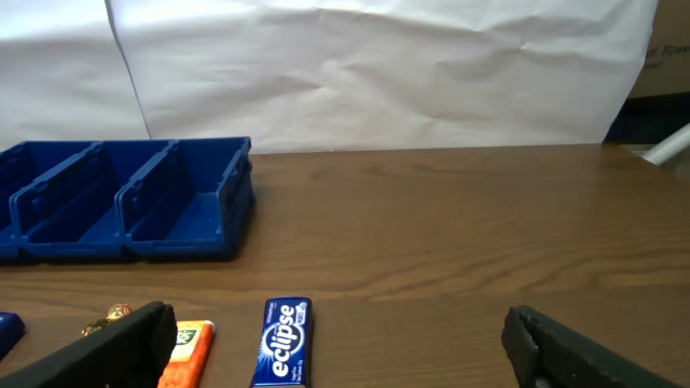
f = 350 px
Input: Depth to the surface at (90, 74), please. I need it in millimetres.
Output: That's 535 millimetres.
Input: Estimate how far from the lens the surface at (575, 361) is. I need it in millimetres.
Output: Depth: 72 millimetres.
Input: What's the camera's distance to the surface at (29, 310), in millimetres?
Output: Roughly 320 millimetres from the viewpoint.
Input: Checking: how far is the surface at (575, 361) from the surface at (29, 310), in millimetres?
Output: ~421 millimetres
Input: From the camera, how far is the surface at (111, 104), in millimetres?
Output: It's 561 millimetres away.
